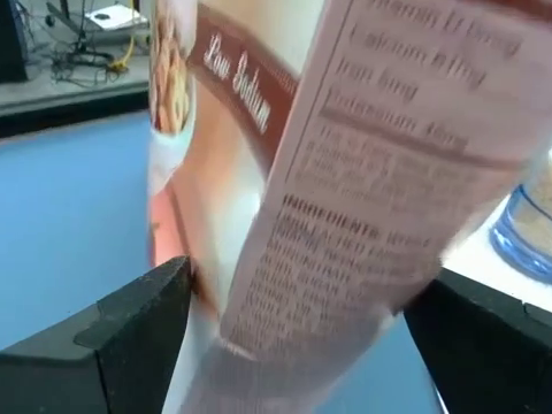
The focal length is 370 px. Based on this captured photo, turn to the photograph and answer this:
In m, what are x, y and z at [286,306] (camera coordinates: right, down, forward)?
(0.002, 0.021, 0.080)

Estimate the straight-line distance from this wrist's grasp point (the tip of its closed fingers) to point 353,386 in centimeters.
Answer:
10.5

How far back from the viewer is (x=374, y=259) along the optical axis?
7.2cm

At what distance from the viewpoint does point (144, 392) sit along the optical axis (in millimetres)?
75

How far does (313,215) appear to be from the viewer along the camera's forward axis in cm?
6.7

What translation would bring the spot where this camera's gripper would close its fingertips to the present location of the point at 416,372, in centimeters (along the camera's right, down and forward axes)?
(6.9, 6.6, 8.7)

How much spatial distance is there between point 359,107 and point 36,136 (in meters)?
0.298

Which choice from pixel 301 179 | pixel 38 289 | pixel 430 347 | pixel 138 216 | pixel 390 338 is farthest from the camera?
pixel 138 216

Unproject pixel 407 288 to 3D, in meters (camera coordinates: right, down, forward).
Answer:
(0.028, 0.017, 0.081)

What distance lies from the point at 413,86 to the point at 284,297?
0.155ft

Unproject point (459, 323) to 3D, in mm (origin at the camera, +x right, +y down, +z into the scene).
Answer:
(38, 24, 79)

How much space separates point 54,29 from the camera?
233.4 cm

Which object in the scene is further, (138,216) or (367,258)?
(138,216)

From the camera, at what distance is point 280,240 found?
71 millimetres

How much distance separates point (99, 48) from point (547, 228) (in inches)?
108.86

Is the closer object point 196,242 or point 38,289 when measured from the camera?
point 196,242

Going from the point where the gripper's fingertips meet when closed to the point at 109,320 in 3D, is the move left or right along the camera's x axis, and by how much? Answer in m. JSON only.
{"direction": "left", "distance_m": 0.034}

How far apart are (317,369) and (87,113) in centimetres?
28.5

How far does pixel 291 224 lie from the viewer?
6.9cm

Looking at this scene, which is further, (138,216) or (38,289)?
(138,216)

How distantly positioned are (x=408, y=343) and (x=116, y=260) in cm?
17.1

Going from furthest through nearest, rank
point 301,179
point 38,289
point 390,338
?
point 390,338 → point 38,289 → point 301,179

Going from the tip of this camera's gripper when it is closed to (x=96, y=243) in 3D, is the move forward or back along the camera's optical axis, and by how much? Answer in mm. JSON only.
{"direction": "forward", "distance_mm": 104}

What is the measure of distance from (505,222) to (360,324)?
217mm

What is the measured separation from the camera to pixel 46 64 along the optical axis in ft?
6.983

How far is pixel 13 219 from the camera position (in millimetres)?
214

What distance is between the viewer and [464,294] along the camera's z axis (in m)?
0.078
